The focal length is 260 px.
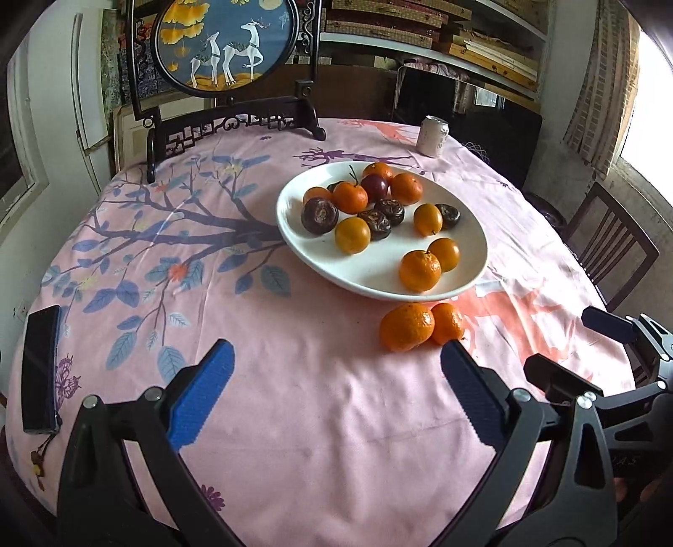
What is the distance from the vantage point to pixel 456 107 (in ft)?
3.308

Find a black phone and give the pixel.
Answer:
[40, 370]

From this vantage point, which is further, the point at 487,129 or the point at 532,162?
the point at 532,162

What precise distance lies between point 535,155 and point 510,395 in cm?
174.7

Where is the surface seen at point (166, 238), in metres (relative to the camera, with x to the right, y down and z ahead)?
(-0.214, -0.036, 0.274)

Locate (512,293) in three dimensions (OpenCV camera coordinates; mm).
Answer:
(213, 32, 260)

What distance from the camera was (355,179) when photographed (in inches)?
14.43

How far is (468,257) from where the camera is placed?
274 millimetres

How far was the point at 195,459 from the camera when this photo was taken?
0.409 feet

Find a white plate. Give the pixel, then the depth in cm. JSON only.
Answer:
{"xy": [379, 271], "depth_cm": 26.0}

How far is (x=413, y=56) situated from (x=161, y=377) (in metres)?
1.526

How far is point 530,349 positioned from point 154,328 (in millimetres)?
378

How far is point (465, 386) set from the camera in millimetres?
86

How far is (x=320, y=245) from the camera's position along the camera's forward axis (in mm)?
275

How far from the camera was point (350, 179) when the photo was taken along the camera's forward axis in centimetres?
36.4

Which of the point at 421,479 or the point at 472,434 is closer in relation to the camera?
the point at 421,479

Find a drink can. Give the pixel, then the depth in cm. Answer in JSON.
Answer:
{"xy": [431, 136], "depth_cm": 49.0}

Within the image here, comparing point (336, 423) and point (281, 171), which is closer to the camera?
point (336, 423)

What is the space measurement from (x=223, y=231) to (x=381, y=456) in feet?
0.929

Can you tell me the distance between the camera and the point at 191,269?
244mm

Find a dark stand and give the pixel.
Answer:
(226, 43)
